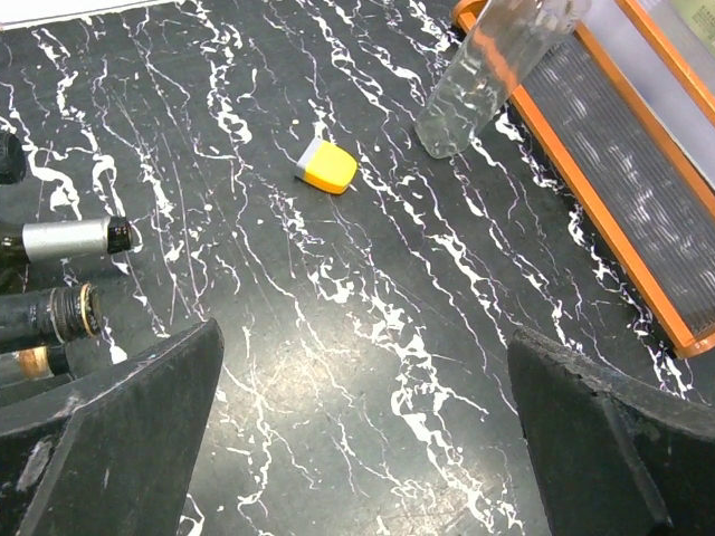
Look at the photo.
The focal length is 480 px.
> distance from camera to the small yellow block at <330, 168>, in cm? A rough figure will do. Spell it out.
forty-seven centimetres
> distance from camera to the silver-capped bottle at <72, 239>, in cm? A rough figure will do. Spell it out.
thirty-six centimetres
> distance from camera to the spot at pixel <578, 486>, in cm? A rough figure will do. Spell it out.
ten centimetres
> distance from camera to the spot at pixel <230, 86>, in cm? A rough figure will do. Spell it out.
fifty-one centimetres
